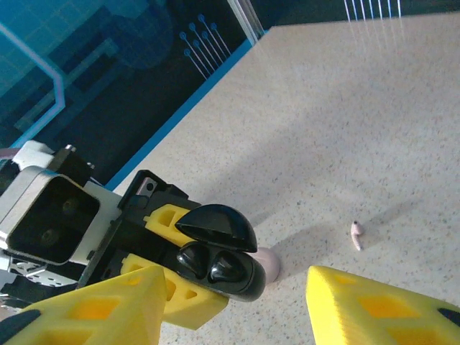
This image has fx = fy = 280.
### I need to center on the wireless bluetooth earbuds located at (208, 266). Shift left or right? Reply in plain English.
To line up with the wireless bluetooth earbuds located at (208, 266), the gripper must shift left.

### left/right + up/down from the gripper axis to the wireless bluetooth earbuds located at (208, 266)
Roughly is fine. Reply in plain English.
The alignment correction needed for the wireless bluetooth earbuds located at (208, 266) in the tool frame is 0.01m to the left and 0.03m down.

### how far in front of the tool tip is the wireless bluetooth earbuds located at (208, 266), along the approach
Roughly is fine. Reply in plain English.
Along the tool axis, the wireless bluetooth earbuds located at (208, 266) sits beyond the tool tip by 0.04m.

